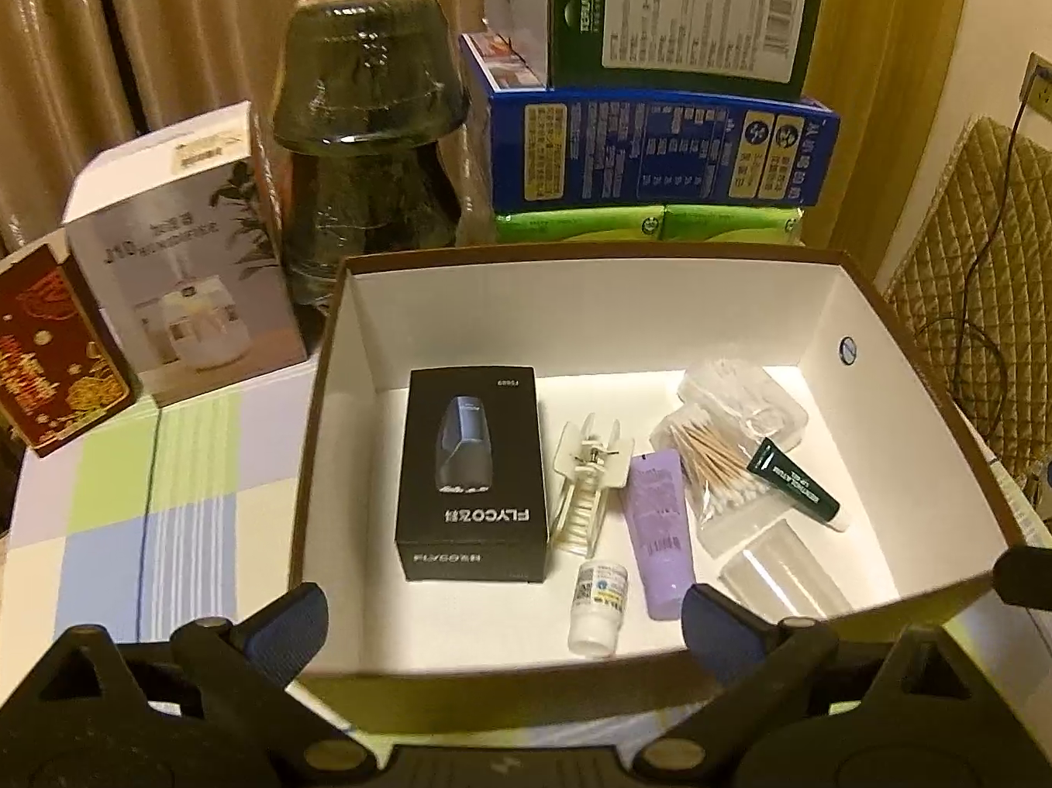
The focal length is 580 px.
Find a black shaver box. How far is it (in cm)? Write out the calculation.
Pixel: (470, 476)
Edge pixels: (400, 473), (543, 473)
Apparent size = 543 - 400 = 143 px
Actual size ≈ 7.9 cm
Distance from the camera = focal length * actual size / apparent size = 580 * 7.9 / 143 = 32.0 cm
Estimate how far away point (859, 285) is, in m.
0.330
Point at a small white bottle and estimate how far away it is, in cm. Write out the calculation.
Pixel: (598, 603)
Edge pixels: (571, 605), (624, 614)
Apparent size = sqrt((624 - 571)^2 + (614 - 605)^2) = 54 px
Actual size ≈ 2.9 cm
Distance from the camera = focal length * actual size / apparent size = 580 * 2.9 / 54 = 31.1 cm
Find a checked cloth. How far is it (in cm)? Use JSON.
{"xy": [129, 499], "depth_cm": 35.6}
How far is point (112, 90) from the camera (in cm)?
83.8
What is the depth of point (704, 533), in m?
0.336
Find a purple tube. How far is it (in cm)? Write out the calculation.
Pixel: (660, 534)
Edge pixels: (630, 539), (689, 532)
Apparent size = sqrt((689 - 630)^2 + (539 - 532)^2) = 59 px
Actual size ≈ 3.4 cm
Distance from the camera = focal length * actual size / apparent size = 580 * 3.4 / 59 = 33.4 cm
